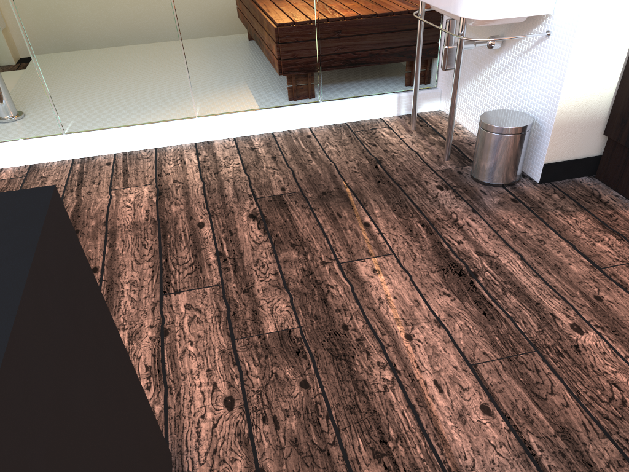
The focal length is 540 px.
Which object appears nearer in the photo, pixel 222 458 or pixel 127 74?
pixel 222 458

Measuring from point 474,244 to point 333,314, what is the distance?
0.66m

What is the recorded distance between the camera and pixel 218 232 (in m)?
2.20

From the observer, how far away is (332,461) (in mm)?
1337

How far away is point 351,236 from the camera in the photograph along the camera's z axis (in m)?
2.12

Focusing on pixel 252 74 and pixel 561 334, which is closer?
pixel 561 334

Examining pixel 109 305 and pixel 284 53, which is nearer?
pixel 109 305

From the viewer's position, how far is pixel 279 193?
2449mm

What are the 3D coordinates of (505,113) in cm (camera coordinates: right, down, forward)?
(83, -62, 235)

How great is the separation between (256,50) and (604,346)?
212 centimetres

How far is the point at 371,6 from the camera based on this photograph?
9.20 feet

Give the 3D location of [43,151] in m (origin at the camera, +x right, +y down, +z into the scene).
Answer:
(-1.40, -0.55, 2.81)

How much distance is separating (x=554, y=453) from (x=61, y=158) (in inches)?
104

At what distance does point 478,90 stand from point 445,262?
4.08 feet

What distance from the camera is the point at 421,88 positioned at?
123 inches

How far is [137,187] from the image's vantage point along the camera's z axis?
256cm

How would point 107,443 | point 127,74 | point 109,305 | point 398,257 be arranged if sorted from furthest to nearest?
1. point 127,74
2. point 398,257
3. point 109,305
4. point 107,443

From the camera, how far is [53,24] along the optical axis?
8.22ft

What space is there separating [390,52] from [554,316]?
6.06 ft

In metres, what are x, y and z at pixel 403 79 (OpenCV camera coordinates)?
(0.50, -1.01, 3.08)

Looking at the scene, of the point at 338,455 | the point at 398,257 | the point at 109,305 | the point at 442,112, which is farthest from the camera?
the point at 442,112

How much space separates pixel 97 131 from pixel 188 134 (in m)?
0.46

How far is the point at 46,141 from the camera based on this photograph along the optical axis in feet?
9.13
